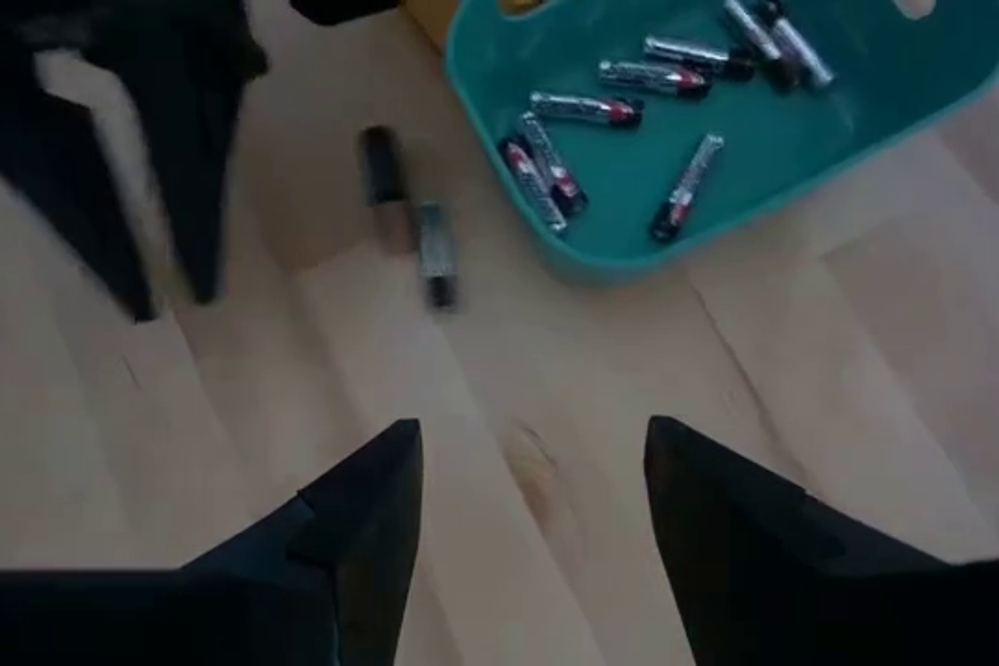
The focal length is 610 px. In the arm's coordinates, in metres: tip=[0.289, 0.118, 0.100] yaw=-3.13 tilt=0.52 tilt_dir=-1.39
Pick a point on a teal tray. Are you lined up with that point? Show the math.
Teal tray: at (916, 65)
Spot straight below the gripper: (528, 436)
Error right in the image: about 0.131 m
Error up in the image: about 0.122 m
Image right, in the arm's axes = (cos(yaw), sin(yaw)) = (cos(-3.13), sin(-3.13)) = (-1.000, -0.012)
Image up, in the arm's axes = (-sin(yaw), cos(yaw)) = (0.012, -1.000)
Move = error right * image right + error up * image up = 0.131 * (-1.000, -0.012) + 0.122 * (0.012, -1.000) = (-0.130, -0.124) m
New position = tip + move = (0.289, 0.118) + (-0.130, -0.124) = (0.159, -0.006) m
Distance to move = sqrt((-0.130)^2 + (-0.124)^2) = 0.180 m
Lined up (within 0.02 m)? 0.180 >= 0.02, so no
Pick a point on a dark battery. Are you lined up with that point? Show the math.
Dark battery: at (724, 63)
Spot straight below the gripper: (528, 436)
Error right in the image: about 0.078 m
Error up in the image: about 0.143 m
Image right, in the arm's axes = (cos(yaw), sin(yaw)) = (cos(-3.13), sin(-3.13)) = (-1.000, -0.012)
Image up, in the arm's axes = (-sin(yaw), cos(yaw)) = (0.012, -1.000)
Move = error right * image right + error up * image up = 0.078 * (-1.000, -0.012) + 0.143 * (0.012, -1.000) = (-0.076, -0.144) m
New position = tip + move = (0.289, 0.118) + (-0.076, -0.144) = (0.213, -0.026) m
Distance to move = sqrt((-0.076)^2 + (-0.144)^2) = 0.163 m
Lined up (within 0.02 m)? 0.163 >= 0.02, so no
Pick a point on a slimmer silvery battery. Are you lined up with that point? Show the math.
Slimmer silvery battery: at (567, 195)
Spot straight below the gripper: (528, 436)
Error right in the image: about 0.015 m
Error up in the image: about 0.089 m
Image right, in the arm's axes = (cos(yaw), sin(yaw)) = (cos(-3.13), sin(-3.13)) = (-1.000, -0.012)
Image up, in the arm's axes = (-sin(yaw), cos(yaw)) = (0.012, -1.000)
Move = error right * image right + error up * image up = 0.015 * (-1.000, -0.012) + 0.089 * (0.012, -1.000) = (-0.014, -0.089) m
New position = tip + move = (0.289, 0.118) + (-0.014, -0.089) = (0.275, 0.029) m
Distance to move = sqrt((-0.014)^2 + (-0.089)^2) = 0.090 m
Lined up (within 0.02 m)? 0.090 >= 0.02, so no
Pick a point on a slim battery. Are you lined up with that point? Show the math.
Slim battery: at (616, 111)
Spot straight below the gripper: (528, 436)
Error right in the image: about 0.035 m
Error up in the image: about 0.124 m
Image right, in the arm's axes = (cos(yaw), sin(yaw)) = (cos(-3.13), sin(-3.13)) = (-1.000, -0.012)
Image up, in the arm's axes = (-sin(yaw), cos(yaw)) = (0.012, -1.000)
Move = error right * image right + error up * image up = 0.035 * (-1.000, -0.012) + 0.124 * (0.012, -1.000) = (-0.034, -0.124) m
New position = tip + move = (0.289, 0.118) + (-0.034, -0.124) = (0.255, -0.006) m
Distance to move = sqrt((-0.034)^2 + (-0.124)^2) = 0.129 m
Lined up (within 0.02 m)? 0.129 >= 0.02, so no
